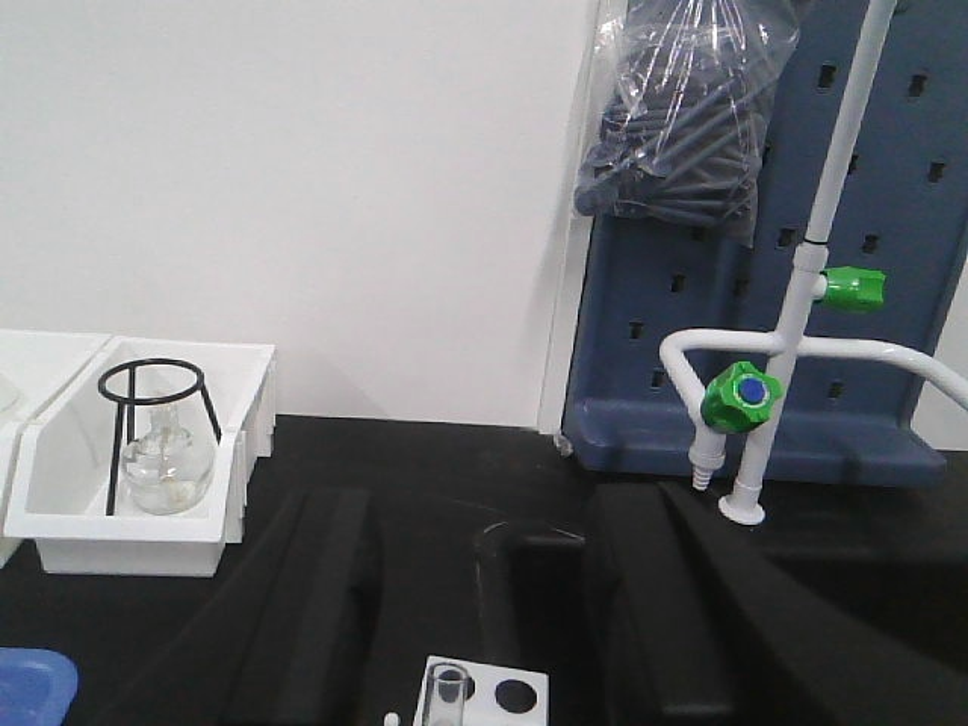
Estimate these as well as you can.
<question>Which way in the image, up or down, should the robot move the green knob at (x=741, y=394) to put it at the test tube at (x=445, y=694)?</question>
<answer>down</answer>
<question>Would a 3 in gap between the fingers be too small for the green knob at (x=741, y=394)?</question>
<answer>no</answer>
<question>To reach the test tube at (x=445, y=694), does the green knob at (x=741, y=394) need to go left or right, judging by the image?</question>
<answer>left</answer>
